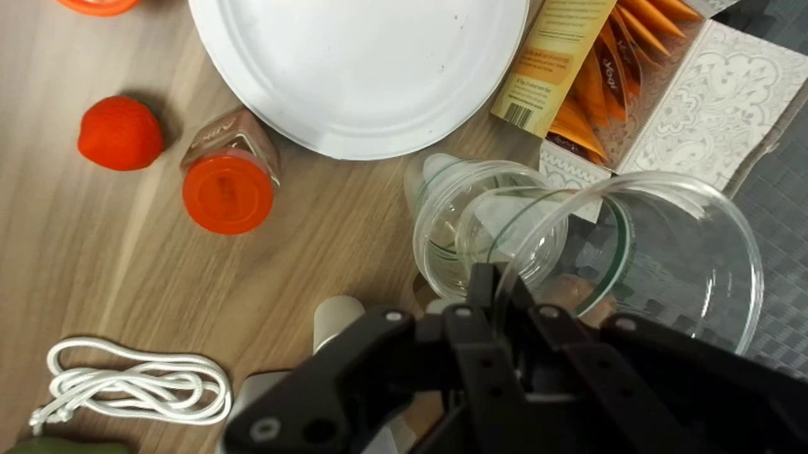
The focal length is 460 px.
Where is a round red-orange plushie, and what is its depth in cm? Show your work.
Position in the image: (122, 144)
Opposite edges: (111, 169), (134, 99)
Span in pixels = √((134 - 111)² + (169 - 99)²) = 74 px
True span ≈ 4.4 cm
Distance = focal length × true span / span in pixels = 460 × 4.4 / 74 = 27.4 cm
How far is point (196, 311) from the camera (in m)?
0.380
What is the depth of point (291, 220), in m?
0.367
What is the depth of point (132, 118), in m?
0.274
